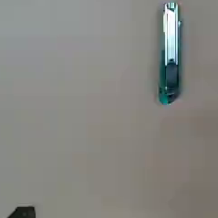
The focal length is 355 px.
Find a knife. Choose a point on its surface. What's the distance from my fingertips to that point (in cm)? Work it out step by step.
Where the fingertips would meet: pixel (142, 213), depth ≈ 15.6 cm
Knife: pixel (171, 54), depth ≈ 59.7 cm
Ahead = object depth - fingertip depth = 59.7 - 15.6 = 44.1 cm
Right of the fingertips ≈ 2.5 cm
Down from the fingertips ≈ -12.6 cm
Total distance = √(ahead² + right² + down²) = √(44.1² + 2.5² + (-12.6)²) = 45.9 cm
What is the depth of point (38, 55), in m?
0.61
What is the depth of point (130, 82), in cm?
61.7
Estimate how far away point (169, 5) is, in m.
0.58
